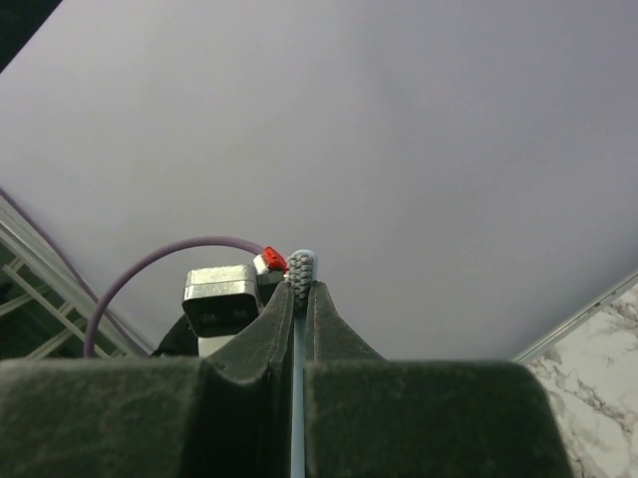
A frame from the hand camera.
the spot at pixel 621,84 range from camera (m)	0.591
distance camera to the spot at pixel 192,290 (m)	0.227
the spot at pixel 350,30 z-depth (m)	0.578
camera depth of the spot at pixel 564,405 (m)	0.531
d(the spot at pixel 581,345, the spot at pixel 350,30) (m)	0.588
